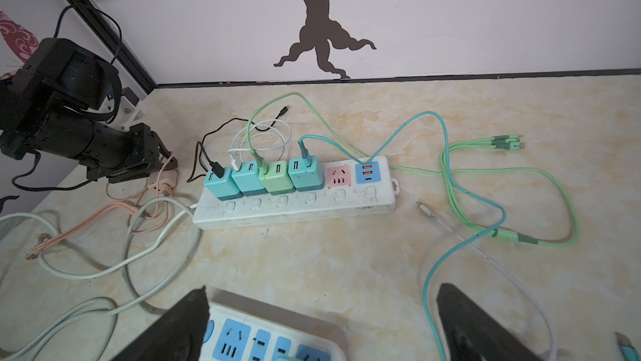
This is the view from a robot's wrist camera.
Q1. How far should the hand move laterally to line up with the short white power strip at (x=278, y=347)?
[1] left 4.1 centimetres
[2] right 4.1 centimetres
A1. [1] left 4.1 centimetres

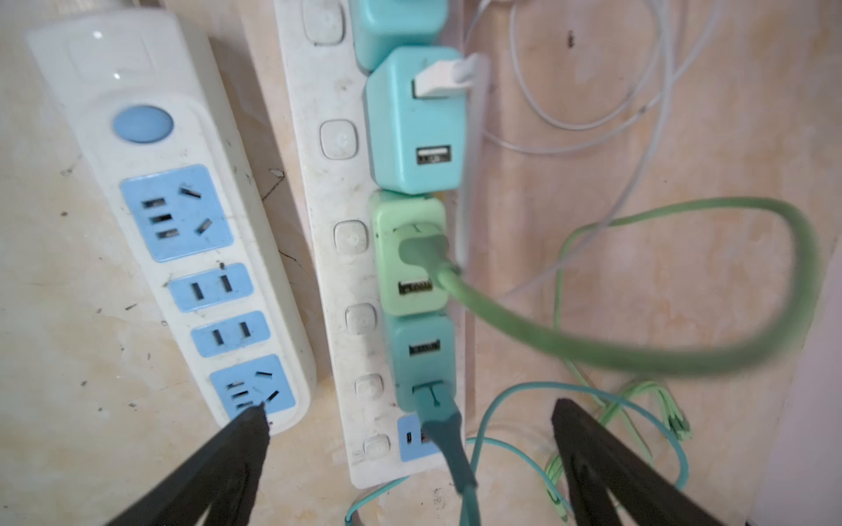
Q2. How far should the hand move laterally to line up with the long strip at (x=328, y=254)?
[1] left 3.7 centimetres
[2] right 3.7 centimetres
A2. [1] left 3.7 centimetres

